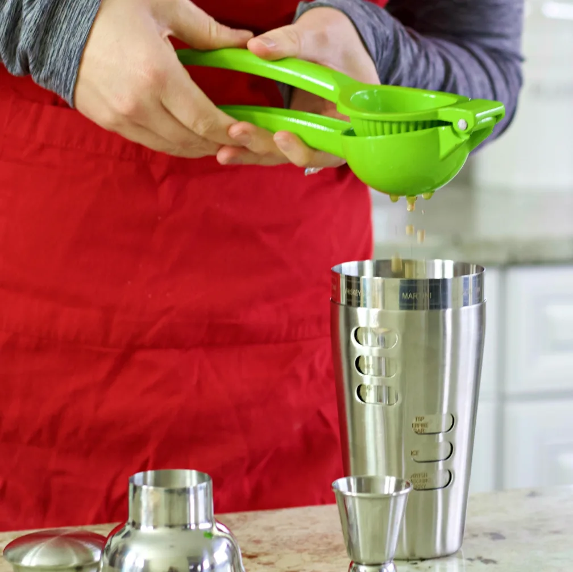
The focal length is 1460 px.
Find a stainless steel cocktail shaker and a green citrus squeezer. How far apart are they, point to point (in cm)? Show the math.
Stainless steel cocktail shaker: pixel (411, 385), depth ~ 86.4 cm
Green citrus squeezer: pixel (376, 124), depth ~ 83.3 cm
Difference in the image plane ~ 15.3 cm
Depth difference = 86.4 - 83.3 = 3.1 cm
Total distance = sqrt(difference in the image plane**2 + depth difference**2) = sqrt(15.3**2 + 3.1**2) = 15.6 cm
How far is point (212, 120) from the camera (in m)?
0.93
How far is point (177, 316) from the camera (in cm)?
105.3
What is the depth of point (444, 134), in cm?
81.6
